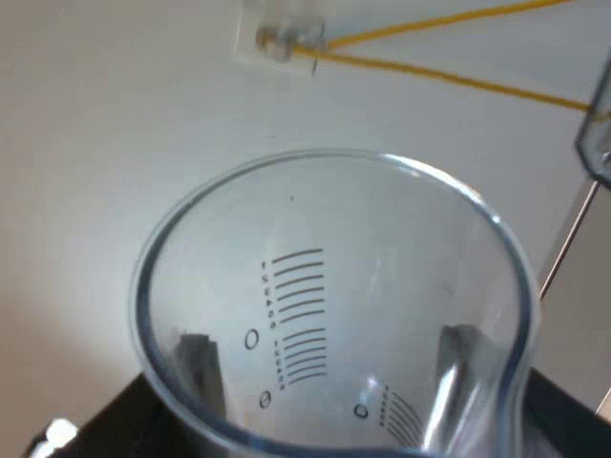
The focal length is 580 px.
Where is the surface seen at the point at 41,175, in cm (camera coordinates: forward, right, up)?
(87.2, -40.6, 10.3)

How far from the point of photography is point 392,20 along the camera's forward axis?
802mm

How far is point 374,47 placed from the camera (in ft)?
2.679

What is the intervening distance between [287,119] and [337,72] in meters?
0.100

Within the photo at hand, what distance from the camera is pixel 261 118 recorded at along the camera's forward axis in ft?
2.820

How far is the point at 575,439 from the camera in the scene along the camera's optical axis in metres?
0.074

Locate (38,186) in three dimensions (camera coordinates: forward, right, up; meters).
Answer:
(0.878, -0.413, 0.086)

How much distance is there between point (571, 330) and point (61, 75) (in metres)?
0.923

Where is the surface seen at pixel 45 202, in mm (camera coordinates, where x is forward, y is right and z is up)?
(888, -407, 62)

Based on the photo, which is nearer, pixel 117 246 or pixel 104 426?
pixel 104 426

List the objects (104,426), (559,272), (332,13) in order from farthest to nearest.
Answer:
1. (559,272)
2. (332,13)
3. (104,426)

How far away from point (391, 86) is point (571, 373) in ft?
2.065

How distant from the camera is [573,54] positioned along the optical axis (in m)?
0.826

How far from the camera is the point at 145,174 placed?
0.882 metres

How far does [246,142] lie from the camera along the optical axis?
2.862ft

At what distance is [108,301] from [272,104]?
0.422 metres

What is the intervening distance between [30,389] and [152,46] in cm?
61.9

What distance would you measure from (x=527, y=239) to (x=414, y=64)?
336mm

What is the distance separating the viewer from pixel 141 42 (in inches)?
32.01

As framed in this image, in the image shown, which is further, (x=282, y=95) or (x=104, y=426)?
(x=282, y=95)

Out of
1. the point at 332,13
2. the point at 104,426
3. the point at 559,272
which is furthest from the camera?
the point at 559,272

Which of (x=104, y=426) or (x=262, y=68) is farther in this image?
(x=262, y=68)

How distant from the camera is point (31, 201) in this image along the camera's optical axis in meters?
0.886
